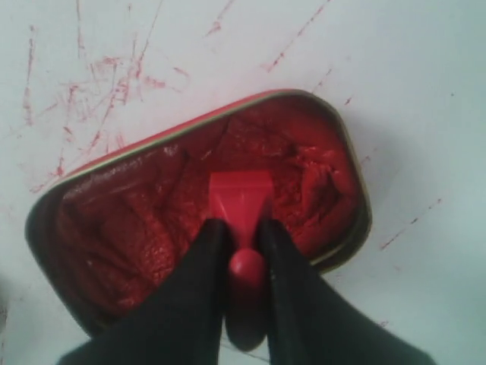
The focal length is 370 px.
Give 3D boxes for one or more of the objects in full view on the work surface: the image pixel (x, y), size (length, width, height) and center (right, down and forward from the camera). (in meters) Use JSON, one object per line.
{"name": "red rectangular container", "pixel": [41, 236], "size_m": [0.137, 0.080, 0.021], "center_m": [-0.015, 0.011, 0.158]}

